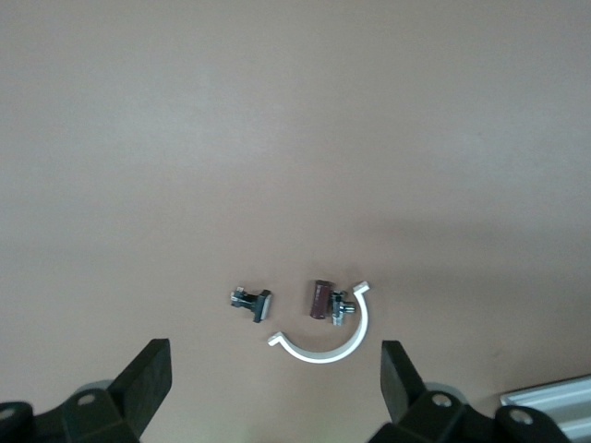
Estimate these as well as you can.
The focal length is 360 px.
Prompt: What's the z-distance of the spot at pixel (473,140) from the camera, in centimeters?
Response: about 57.8cm

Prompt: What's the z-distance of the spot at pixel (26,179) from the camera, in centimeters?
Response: about 60.9cm

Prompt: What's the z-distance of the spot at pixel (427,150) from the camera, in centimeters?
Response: about 58.2cm

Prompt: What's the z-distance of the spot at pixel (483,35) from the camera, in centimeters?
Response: about 55.4cm

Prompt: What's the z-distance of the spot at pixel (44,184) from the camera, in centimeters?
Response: about 61.0cm

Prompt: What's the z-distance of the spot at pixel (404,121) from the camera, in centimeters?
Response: about 57.7cm

